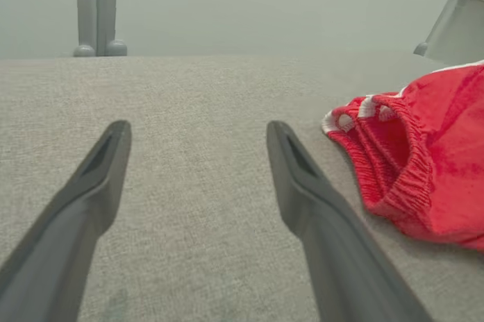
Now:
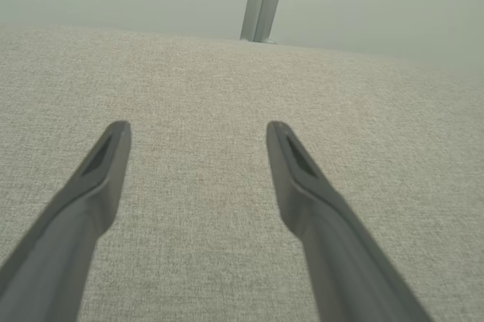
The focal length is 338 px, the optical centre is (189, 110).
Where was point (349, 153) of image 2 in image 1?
[167, 246]
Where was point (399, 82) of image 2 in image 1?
[242, 93]
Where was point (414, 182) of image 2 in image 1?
[261, 275]
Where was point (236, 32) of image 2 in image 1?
[73, 38]
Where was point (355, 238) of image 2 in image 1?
on the gripper
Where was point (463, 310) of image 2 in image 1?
out of view
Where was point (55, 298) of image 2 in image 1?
on the gripper
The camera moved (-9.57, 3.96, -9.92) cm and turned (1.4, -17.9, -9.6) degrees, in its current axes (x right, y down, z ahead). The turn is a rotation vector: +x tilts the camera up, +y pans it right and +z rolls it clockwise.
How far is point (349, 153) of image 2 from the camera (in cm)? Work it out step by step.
In image 1: (167, 246)
Lens distortion: small
With the camera's turn undone = (167, 246) rotated by (-1.4, 17.9, 9.6) degrees = (250, 262)
Disparity in y = 262 − 153 = 109 px
Pixels from centre = 262 − 110 = 152 px
Depth = (focal length × move down − pixels from centre × move ahead) ÷ disparity = (338 × 3.96 − 152 × (-9.92)) ÷ 109 = (1338.48 − (-1507.84)) ÷ 109 = 2846.32 ÷ 109 = 26.1 cm
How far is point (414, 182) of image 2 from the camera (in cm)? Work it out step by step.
In image 1: (261, 275)
Lens distortion: small
With the camera's turn undone = (261, 275) rotated by (-1.4, 17.9, 9.6) degrees = (350, 325)
Disparity in y = 325 − 182 = 143 px
Pixels from centre = 325 − 110 = 215 px
Depth = (focal length × move down − pixels from centre × move ahead) ÷ disparity = (338 × 3.96 − 215 × (-9.92)) ÷ 143 = (1338.48 − (-2132.8)) ÷ 143 = 3471.28 ÷ 143 = 24.3 cm
